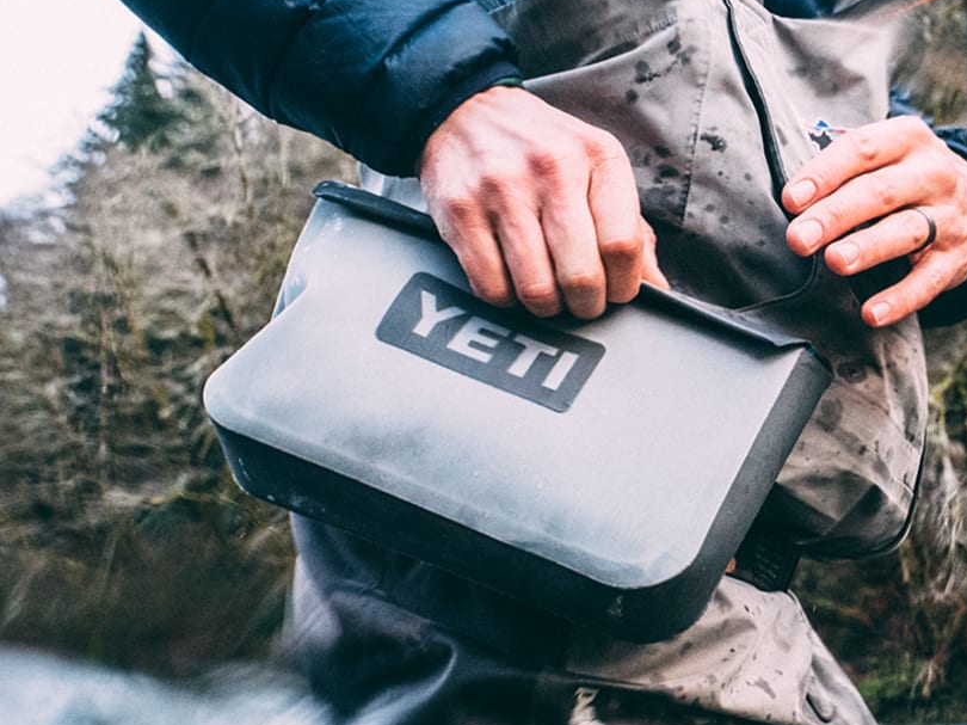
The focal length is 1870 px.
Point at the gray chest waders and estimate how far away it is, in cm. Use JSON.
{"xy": [722, 197], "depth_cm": 93.0}
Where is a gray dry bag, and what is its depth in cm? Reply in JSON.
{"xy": [513, 423], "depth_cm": 80.0}
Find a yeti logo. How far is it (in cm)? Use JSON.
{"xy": [487, 343], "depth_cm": 82.5}
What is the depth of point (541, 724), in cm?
87.2
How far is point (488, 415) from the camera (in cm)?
80.1
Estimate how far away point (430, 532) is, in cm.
79.4
